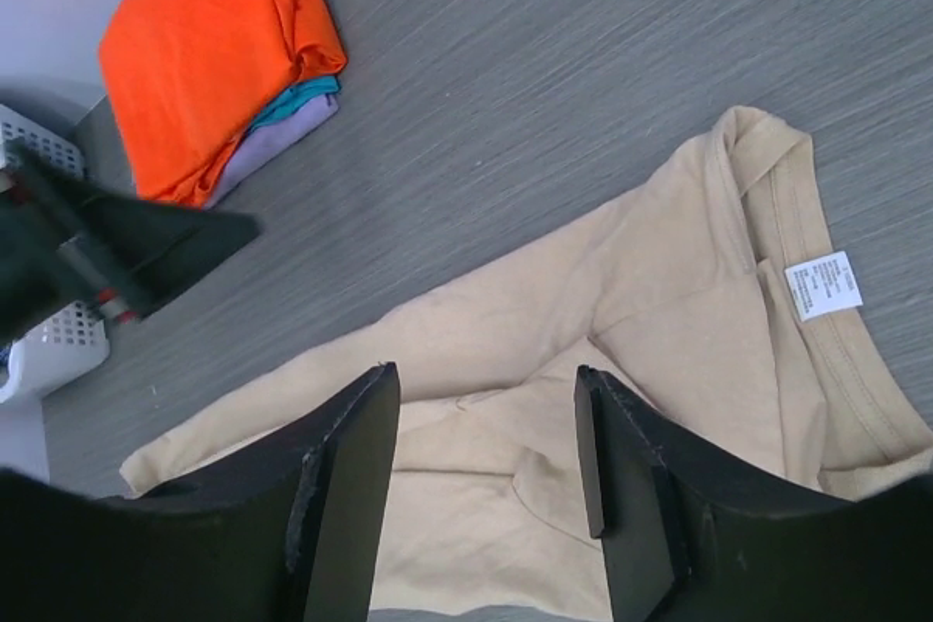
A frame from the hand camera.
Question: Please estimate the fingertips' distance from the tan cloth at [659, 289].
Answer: approx. 23 cm

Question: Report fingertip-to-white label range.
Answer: approx. 24 cm

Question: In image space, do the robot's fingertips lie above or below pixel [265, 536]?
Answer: above

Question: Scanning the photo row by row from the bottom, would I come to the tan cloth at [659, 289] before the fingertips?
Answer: no

